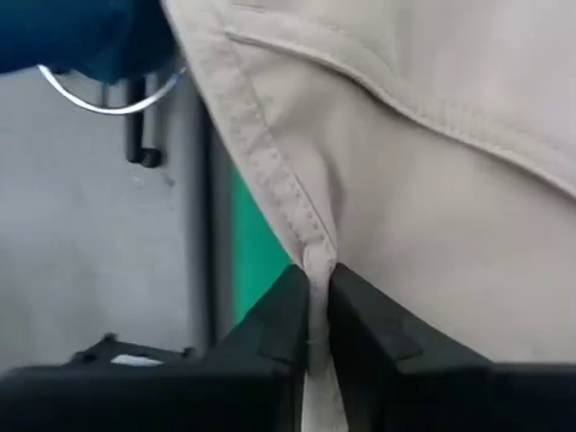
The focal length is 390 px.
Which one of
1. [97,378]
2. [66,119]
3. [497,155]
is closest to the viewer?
[97,378]

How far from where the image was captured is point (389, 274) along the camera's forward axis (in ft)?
0.395

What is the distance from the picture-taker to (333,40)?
11.3 centimetres

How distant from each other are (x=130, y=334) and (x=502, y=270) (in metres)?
1.309

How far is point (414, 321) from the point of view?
71 mm

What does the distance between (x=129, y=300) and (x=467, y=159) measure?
1267 millimetres

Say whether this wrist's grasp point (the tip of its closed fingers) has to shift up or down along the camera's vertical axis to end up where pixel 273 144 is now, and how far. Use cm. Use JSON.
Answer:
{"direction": "up", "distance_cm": 4.0}

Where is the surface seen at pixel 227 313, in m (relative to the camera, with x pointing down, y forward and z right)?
(0.037, 0.145, -0.023)

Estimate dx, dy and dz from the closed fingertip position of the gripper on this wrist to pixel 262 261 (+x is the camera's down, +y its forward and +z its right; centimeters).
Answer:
(-0.3, 2.6, -1.8)

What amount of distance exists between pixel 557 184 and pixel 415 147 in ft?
0.128

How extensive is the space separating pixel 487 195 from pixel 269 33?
0.079 m

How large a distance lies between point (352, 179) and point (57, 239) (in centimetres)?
139.7

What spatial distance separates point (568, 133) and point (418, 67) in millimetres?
45

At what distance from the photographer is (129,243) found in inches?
46.54

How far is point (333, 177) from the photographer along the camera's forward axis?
0.385 ft

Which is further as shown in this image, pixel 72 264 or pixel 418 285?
pixel 72 264

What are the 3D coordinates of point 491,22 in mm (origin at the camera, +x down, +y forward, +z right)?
(-55, 110, 57)

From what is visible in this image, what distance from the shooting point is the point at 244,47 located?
0.113m

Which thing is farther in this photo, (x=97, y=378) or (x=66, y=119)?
(x=66, y=119)

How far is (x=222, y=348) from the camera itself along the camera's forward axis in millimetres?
61

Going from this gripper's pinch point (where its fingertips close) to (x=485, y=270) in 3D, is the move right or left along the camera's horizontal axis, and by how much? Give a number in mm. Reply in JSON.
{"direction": "right", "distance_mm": 50}

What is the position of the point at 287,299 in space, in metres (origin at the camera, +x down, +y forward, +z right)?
(0.017, 0.079, 0.000)

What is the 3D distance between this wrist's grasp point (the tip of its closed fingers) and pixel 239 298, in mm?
43

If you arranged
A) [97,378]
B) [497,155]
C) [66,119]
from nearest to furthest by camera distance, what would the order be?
[97,378], [497,155], [66,119]

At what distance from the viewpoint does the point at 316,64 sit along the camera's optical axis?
11.5 centimetres

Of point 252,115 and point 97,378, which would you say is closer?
point 97,378

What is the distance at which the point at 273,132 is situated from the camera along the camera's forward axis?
0.113 meters
